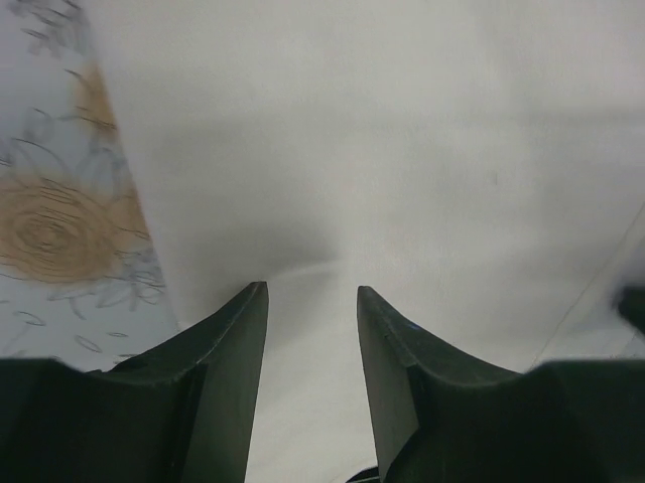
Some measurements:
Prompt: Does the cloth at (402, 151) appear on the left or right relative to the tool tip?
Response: right

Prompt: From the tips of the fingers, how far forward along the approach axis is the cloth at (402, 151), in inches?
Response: 1.4 inches

